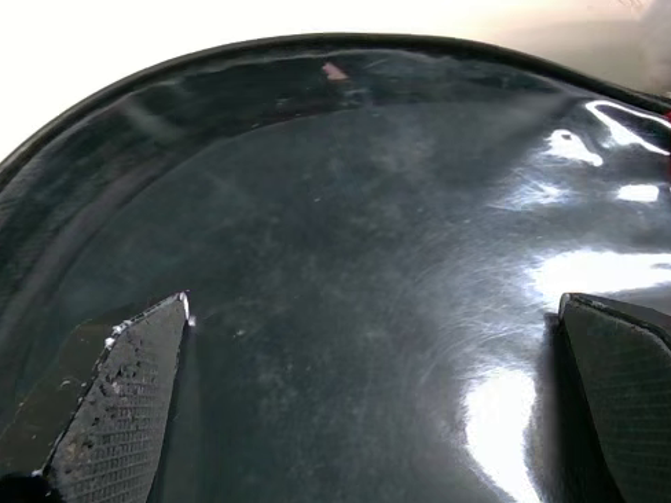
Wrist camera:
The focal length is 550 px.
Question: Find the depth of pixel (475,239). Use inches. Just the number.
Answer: 5

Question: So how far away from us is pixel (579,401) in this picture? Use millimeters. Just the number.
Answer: 95

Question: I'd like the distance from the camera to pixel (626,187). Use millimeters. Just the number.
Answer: 121

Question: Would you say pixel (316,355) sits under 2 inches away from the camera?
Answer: No.

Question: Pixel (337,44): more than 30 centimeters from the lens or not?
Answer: No.

